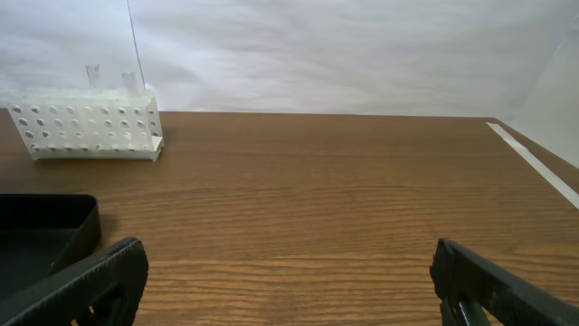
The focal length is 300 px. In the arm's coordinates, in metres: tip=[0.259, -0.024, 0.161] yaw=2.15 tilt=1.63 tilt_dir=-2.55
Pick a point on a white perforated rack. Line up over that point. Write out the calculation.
White perforated rack: pixel (86, 131)
Where the gripper would land: below the image
Error right in the image ~ -0.304 m
Error up in the image ~ 0.293 m
Image right, in the arm's axes = (cos(yaw), sin(yaw)) = (cos(2.15), sin(2.15)) = (-0.547, 0.837)
Image up, in the arm's axes = (-sin(yaw), cos(yaw)) = (-0.837, -0.547)
Move = error right * image right + error up * image up = -0.304 * (-0.547, 0.837) + 0.293 * (-0.837, -0.547) = (-0.079, -0.415) m
New position = tip + move = (0.259, -0.024) + (-0.079, -0.415) = (0.180, -0.439) m
Distance to move = sqrt((-0.079)**2 + (-0.415)**2) = 0.422 m
Lined up before moving (within 0.02 m)? 0.422 >= 0.02, so no
